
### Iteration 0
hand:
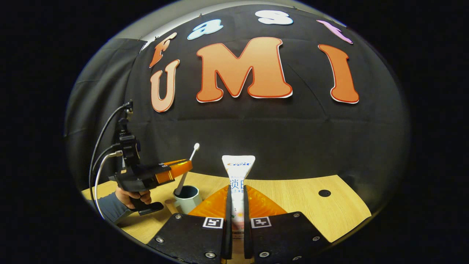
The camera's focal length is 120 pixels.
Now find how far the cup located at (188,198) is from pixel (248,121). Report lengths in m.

0.332

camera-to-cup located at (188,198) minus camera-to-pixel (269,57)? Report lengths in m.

-0.082


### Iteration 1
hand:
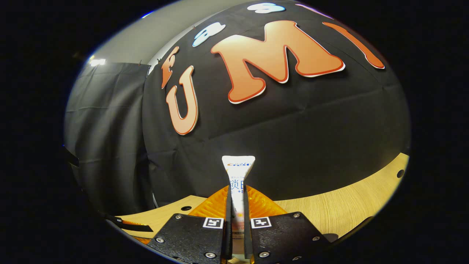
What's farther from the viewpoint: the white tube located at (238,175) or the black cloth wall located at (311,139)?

black cloth wall

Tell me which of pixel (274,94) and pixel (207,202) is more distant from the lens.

pixel (274,94)

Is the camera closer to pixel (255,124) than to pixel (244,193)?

No.

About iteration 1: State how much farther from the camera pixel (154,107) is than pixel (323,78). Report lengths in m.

0.474

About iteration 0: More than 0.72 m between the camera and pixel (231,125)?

No.

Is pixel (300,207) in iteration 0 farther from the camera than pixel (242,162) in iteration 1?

Yes.

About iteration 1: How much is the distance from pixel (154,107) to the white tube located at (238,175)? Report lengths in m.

0.830

